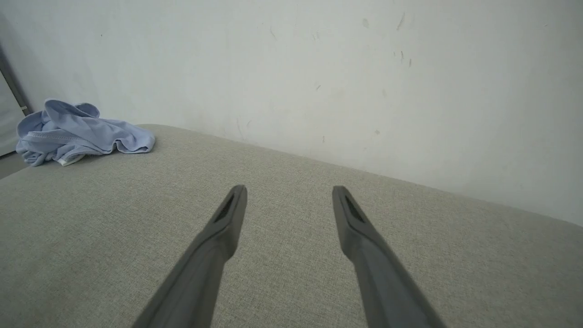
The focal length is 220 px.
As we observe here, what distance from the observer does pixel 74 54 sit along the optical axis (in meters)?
0.835

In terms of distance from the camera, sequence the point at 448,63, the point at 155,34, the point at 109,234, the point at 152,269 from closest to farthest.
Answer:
the point at 152,269 < the point at 109,234 < the point at 448,63 < the point at 155,34

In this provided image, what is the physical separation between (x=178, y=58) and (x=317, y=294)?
699mm

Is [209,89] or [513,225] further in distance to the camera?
[209,89]

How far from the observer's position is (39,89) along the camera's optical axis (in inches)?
43.21

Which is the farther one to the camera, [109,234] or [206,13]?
[206,13]

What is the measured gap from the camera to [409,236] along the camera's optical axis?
29.4 centimetres

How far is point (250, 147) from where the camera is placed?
1.688 feet

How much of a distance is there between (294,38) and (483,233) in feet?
1.620

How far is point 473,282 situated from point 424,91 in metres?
0.344

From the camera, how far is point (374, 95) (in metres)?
0.482

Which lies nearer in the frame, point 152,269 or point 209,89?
point 152,269

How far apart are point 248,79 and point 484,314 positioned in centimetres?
60.7

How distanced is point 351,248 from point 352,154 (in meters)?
0.511

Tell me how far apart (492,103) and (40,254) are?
726 millimetres

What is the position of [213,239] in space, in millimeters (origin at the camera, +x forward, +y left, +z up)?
(79, 27, -27)

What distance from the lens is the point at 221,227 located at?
0.083 meters

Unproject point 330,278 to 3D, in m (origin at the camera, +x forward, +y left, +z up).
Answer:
(0.237, -0.043, -0.122)

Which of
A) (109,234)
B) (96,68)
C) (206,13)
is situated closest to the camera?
(109,234)

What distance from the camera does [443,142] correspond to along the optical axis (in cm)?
47.1

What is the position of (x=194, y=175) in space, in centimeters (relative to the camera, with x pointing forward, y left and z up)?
(38.3, 16.3, -2.0)

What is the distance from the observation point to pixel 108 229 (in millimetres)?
279

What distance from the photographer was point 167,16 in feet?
1.939
